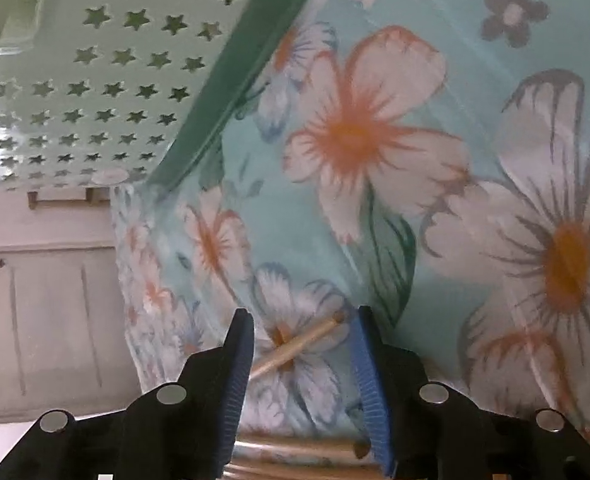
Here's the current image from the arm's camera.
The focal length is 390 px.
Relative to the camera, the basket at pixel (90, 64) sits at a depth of 13.0 centimeters.
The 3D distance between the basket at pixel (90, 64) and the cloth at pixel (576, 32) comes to 16.3 centimeters.
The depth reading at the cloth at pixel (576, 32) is 5.6 centimeters.
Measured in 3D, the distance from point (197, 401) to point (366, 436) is 6.5 centimeters.
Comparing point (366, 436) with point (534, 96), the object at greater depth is point (366, 436).
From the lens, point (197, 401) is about 7.9 centimeters away.
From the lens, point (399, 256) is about 10.4 centimeters away.
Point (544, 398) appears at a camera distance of 6.9 centimeters.
